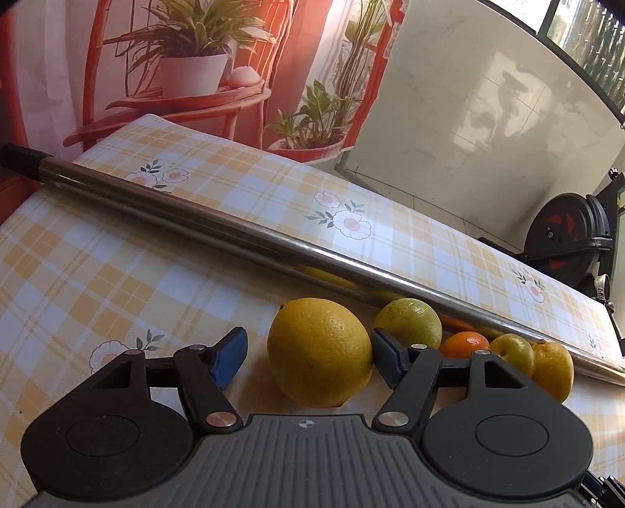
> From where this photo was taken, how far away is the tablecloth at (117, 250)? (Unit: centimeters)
The tablecloth at (117, 250) appears at a camera distance of 18.7 cm.
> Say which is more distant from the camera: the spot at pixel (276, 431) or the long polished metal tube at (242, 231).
Given the spot at pixel (276, 431) and the long polished metal tube at (242, 231), the farther one from the lens is the long polished metal tube at (242, 231).
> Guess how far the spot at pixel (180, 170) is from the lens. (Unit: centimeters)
The z-distance from the camera to the spot at pixel (180, 170) is 26.7 cm.
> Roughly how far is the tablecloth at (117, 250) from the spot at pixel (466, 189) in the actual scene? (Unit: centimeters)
The direct distance between the tablecloth at (117, 250) and the spot at pixel (466, 189) works out to 140.2 cm.
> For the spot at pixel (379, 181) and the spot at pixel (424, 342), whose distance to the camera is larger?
Given the spot at pixel (379, 181) and the spot at pixel (424, 342), the farther one from the lens is the spot at pixel (379, 181).
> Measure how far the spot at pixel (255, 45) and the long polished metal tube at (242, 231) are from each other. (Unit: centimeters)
Going straight from the spot at pixel (255, 45) to the long polished metal tube at (242, 231) covers 49.6 cm.
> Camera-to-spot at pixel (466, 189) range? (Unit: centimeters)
The spot at pixel (466, 189) appears at a camera distance of 120.9 cm.
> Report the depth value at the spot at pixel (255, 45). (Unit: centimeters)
The distance from the camera to the spot at pixel (255, 45) comes out to 46.1 cm.
